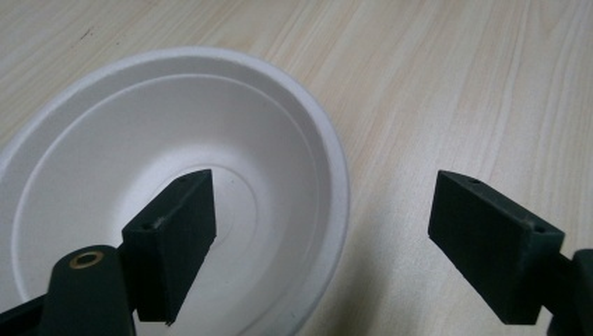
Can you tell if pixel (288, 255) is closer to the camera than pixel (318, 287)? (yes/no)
No
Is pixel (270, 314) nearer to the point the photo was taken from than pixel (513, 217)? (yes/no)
No
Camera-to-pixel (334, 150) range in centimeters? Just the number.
11.1
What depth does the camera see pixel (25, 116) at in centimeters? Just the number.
17.7
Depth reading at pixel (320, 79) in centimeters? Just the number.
18.4
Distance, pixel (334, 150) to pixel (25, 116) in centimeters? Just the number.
18.7
